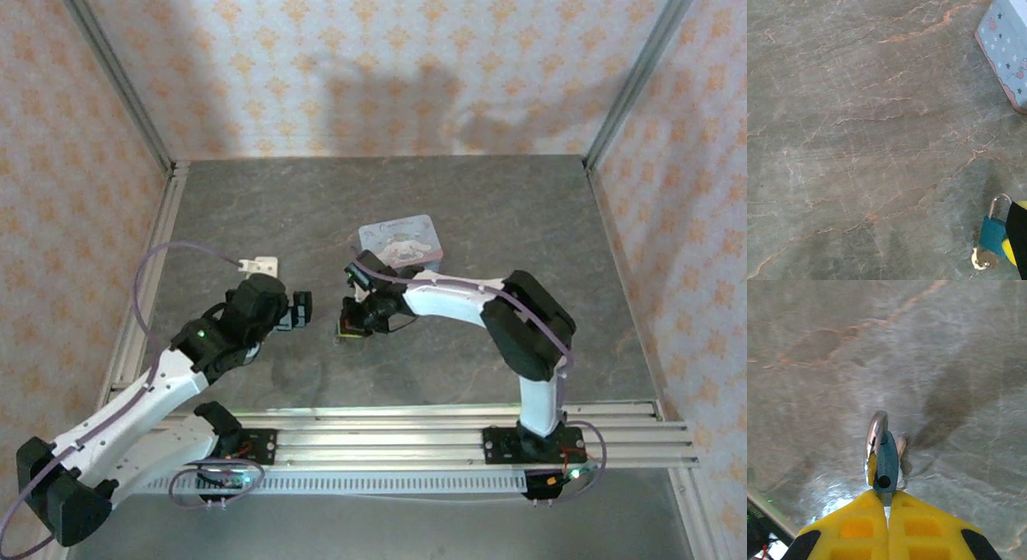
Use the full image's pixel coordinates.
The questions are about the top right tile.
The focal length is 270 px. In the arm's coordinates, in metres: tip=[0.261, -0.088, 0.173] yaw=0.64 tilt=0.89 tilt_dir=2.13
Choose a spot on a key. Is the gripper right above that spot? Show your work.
Key: at (983, 257)
Going straight down, the gripper lands at: (860, 230)
Gap right in the image ≈ 0.110 m
Gap up in the image ≈ -0.022 m
Image right, in the arm's axes = (cos(yaw), sin(yaw)) = (cos(0.64), sin(0.64)) = (0.802, 0.597)
Image up, in the arm's axes = (-sin(yaw), cos(yaw)) = (-0.597, 0.802)
Move = gap right · image right + gap up · image up = 0.110 · (0.802, 0.597) + (-0.022) · (-0.597, 0.802) = (0.101, 0.048) m
Goal = tip + move = (0.261, -0.088) + (0.101, 0.048) = (0.362, -0.040) m
Distance to move = √(0.101² + 0.048²) = 0.112 m
Lined up (within 0.02 m)? 0.112 ≥ 0.02, so no
